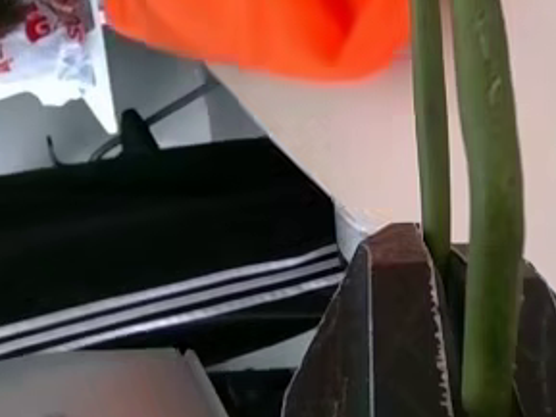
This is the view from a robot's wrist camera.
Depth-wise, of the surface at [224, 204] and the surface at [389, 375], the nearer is the surface at [389, 375].
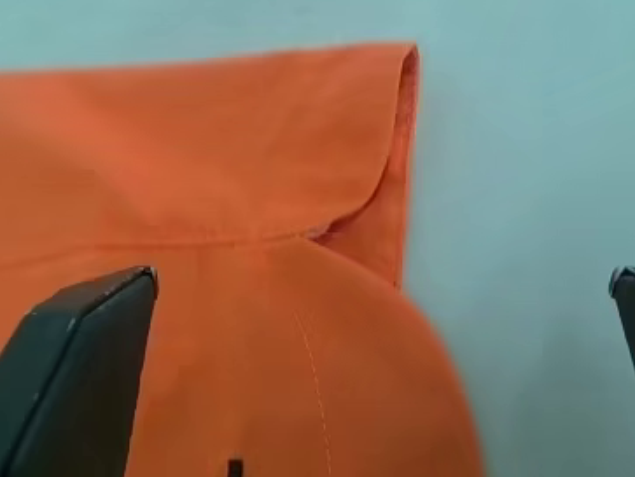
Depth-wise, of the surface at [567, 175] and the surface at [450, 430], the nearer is the surface at [450, 430].
